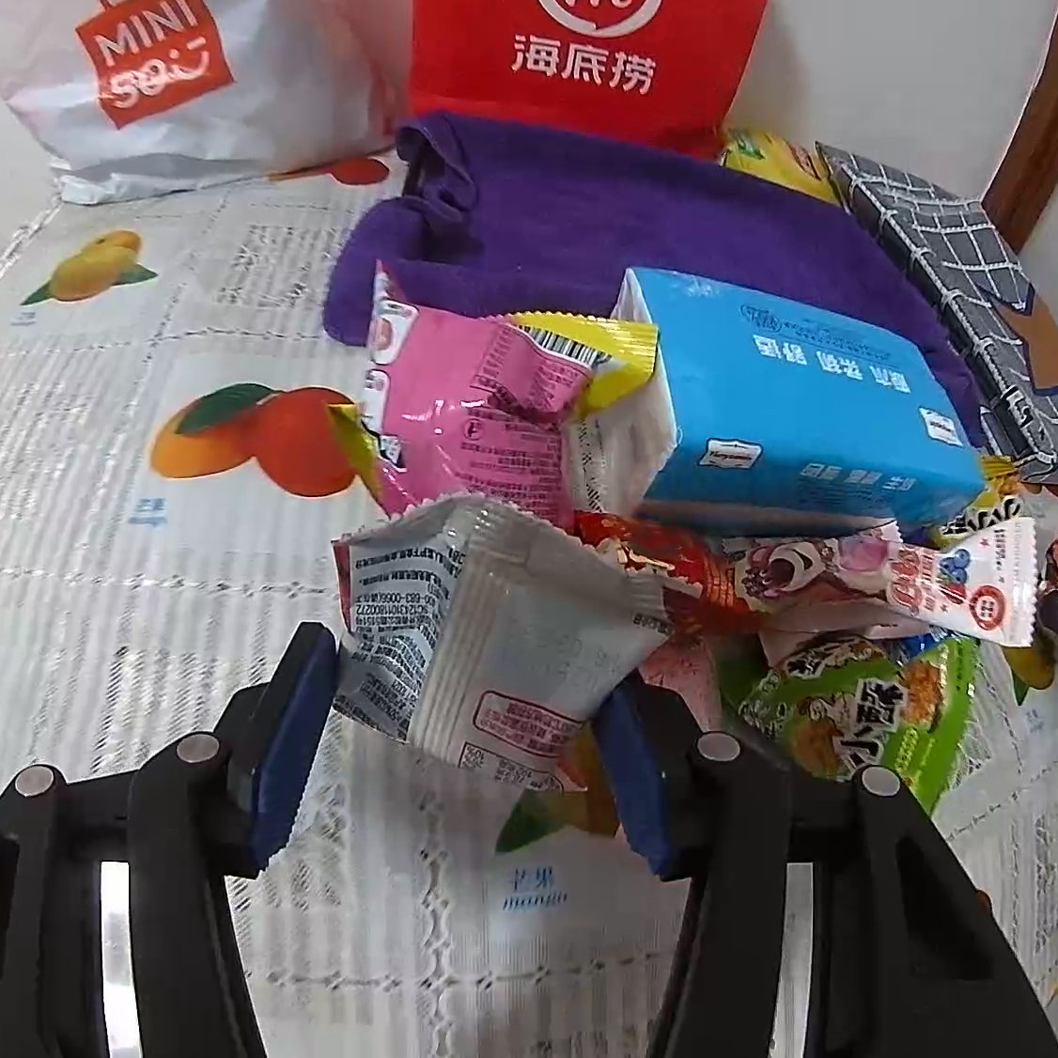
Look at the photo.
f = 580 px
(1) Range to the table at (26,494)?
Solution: 18.4 cm
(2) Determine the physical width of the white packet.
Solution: 5.3 cm
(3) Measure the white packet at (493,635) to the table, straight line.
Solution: 19.9 cm
